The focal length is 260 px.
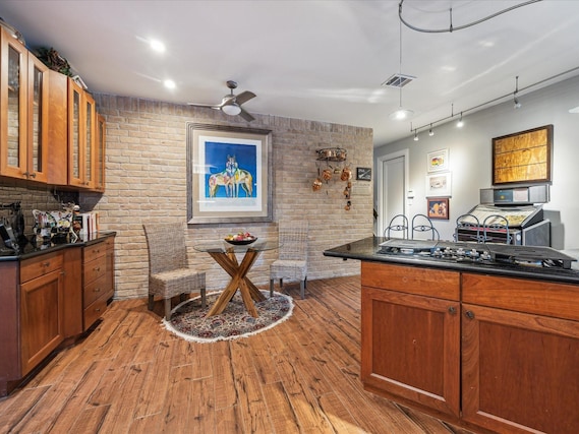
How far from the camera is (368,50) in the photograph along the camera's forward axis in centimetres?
240

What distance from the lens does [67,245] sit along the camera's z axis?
221 cm

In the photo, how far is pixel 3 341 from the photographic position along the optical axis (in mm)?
1700

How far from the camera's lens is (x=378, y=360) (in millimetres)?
1579

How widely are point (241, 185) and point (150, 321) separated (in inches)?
80.9

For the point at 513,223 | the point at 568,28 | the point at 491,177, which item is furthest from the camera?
the point at 491,177

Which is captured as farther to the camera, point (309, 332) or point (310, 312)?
point (310, 312)

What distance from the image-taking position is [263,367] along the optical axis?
1.98 m

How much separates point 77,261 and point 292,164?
115 inches

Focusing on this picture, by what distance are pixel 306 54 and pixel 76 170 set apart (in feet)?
8.26

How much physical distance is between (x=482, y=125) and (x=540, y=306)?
3.81 meters

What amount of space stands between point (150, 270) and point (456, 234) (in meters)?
3.98

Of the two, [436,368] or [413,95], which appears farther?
[413,95]

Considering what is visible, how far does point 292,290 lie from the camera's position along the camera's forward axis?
149 inches

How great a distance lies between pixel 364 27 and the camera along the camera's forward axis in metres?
2.11

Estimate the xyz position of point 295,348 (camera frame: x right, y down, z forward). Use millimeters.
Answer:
(58, 1140, 2236)

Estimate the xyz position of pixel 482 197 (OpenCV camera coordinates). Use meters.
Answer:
(2.96, -0.30, 3.81)

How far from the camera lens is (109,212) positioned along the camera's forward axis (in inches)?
133

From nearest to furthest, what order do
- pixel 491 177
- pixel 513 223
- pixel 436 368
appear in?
pixel 436 368 → pixel 513 223 → pixel 491 177

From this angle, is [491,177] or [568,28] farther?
[491,177]

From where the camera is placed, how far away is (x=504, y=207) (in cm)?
347

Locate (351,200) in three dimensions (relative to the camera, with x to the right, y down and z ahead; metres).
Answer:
(1.11, -0.29, 4.53)

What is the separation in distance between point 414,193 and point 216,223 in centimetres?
399
